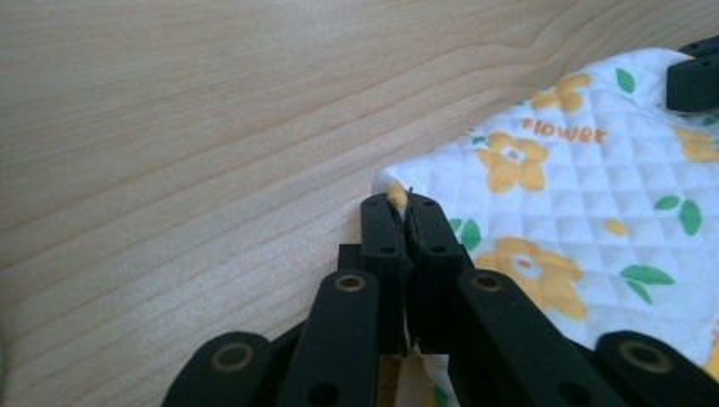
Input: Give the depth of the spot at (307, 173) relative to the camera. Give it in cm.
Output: Approx. 13.6 cm
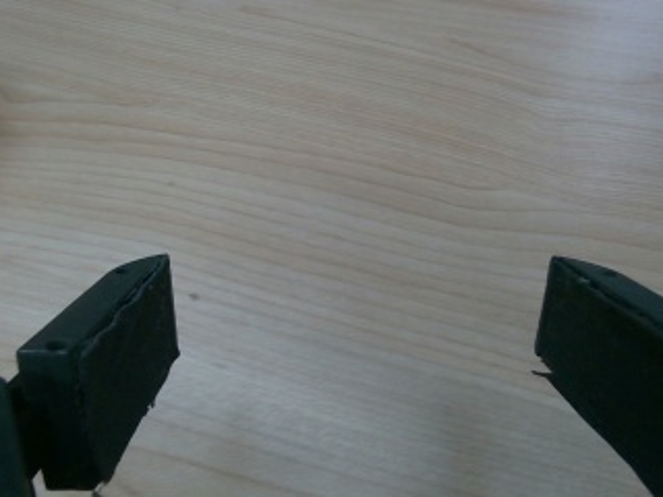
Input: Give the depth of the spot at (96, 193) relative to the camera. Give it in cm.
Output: Approx. 17.3 cm
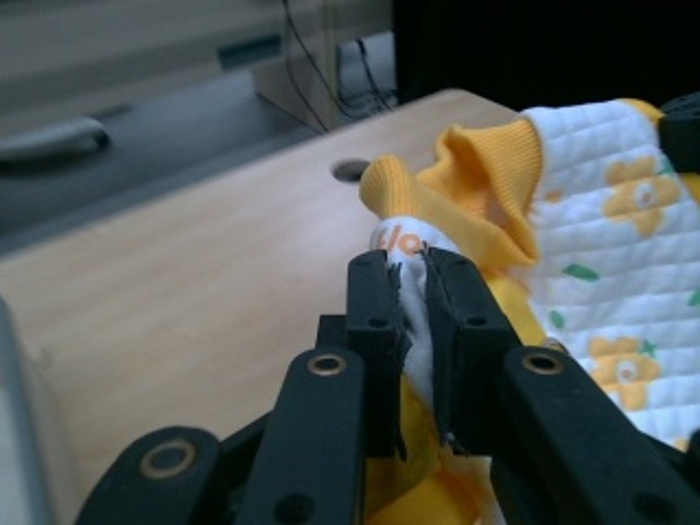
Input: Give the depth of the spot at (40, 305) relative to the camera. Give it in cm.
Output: Approx. 38.4 cm
